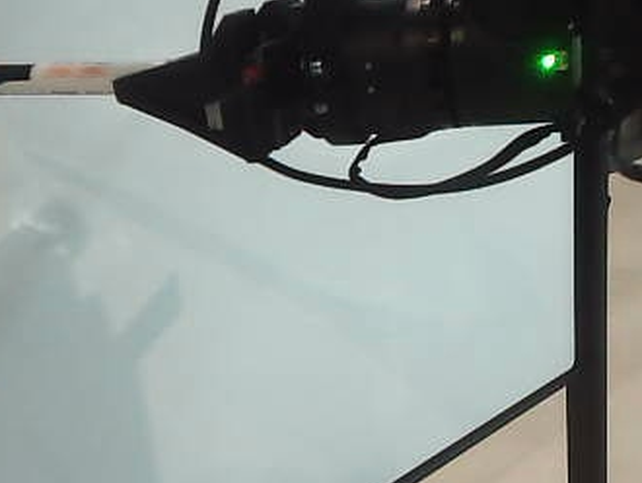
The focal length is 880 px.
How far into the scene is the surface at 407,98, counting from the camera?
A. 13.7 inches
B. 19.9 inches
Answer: A. 13.7 inches
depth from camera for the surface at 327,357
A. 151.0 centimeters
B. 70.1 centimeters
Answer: B. 70.1 centimeters
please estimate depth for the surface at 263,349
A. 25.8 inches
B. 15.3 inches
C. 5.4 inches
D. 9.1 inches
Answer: A. 25.8 inches
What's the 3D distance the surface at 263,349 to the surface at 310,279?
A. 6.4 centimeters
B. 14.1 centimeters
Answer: A. 6.4 centimeters
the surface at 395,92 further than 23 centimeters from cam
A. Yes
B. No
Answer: A. Yes
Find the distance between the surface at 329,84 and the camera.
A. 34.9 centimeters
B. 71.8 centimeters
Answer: A. 34.9 centimeters
